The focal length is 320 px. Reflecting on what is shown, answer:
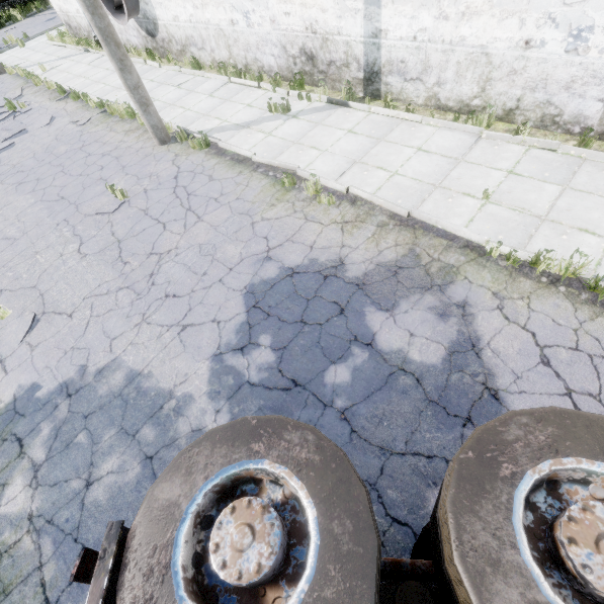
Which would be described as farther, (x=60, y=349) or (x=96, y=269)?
(x=96, y=269)

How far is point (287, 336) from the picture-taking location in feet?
17.4

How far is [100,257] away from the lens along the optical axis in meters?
7.34

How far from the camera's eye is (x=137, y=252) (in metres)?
7.22

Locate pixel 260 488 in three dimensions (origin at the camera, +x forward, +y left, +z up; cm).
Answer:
(185, 24, -108)

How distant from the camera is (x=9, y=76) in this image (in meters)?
17.7

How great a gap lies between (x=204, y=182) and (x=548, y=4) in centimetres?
764

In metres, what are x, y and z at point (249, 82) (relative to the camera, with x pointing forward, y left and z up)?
(11.28, 1.80, 7.50)

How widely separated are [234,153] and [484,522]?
9459mm

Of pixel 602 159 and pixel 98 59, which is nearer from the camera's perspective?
pixel 602 159

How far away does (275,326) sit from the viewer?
17.9ft

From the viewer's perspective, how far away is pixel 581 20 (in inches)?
229

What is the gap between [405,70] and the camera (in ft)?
27.2

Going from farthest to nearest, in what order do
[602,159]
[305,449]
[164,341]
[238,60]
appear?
[238,60]
[602,159]
[164,341]
[305,449]

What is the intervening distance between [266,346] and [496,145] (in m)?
6.67

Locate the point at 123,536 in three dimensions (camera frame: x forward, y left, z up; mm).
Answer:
(1698, 955, -1260)

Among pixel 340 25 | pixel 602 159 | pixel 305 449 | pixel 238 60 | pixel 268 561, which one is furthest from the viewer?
pixel 238 60

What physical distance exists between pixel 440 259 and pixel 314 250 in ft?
7.50

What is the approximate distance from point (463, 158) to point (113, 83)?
14.8 m

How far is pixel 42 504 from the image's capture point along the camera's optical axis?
4.40 metres

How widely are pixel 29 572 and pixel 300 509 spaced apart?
4.65 m

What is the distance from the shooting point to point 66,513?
428 cm

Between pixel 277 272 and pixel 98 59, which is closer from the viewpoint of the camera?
pixel 277 272
